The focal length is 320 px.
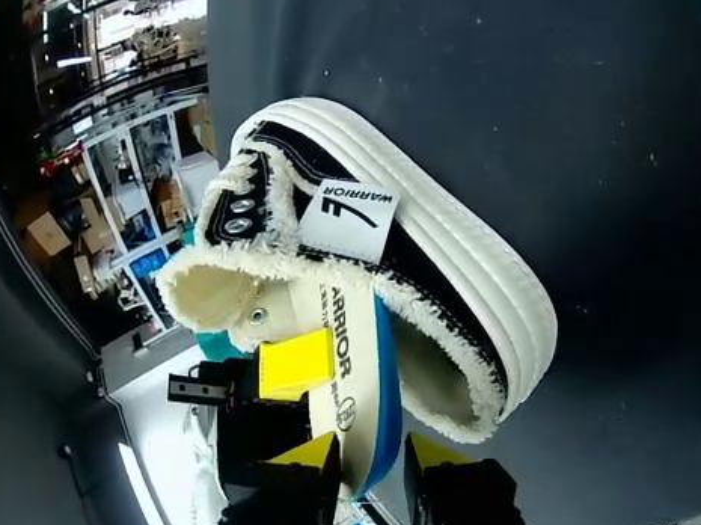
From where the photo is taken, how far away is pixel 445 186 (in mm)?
138

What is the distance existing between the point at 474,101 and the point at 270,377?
144 millimetres

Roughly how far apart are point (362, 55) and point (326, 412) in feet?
0.570

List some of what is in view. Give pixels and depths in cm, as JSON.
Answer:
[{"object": "insole", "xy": [347, 365], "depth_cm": 10.5}, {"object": "shoe", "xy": [465, 273], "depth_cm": 9.7}, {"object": "desk", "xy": [617, 153], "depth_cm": 6.8}]

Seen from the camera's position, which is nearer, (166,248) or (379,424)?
(379,424)

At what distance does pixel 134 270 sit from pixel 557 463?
11.023ft

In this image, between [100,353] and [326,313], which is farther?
[100,353]

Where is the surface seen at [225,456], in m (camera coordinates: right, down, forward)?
(-0.080, 0.116, 0.158)

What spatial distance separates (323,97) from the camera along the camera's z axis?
19.1 centimetres

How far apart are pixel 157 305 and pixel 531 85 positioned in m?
3.869

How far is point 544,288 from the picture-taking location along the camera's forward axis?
109 millimetres

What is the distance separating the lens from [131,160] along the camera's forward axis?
1964 millimetres

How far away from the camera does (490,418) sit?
0.089m

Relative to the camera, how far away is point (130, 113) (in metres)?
1.915

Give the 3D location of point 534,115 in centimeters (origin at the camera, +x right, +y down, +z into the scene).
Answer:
(6.2, -5.4, 8.9)

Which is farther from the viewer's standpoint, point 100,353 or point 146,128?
point 100,353

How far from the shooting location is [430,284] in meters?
0.098

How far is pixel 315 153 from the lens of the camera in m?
0.148
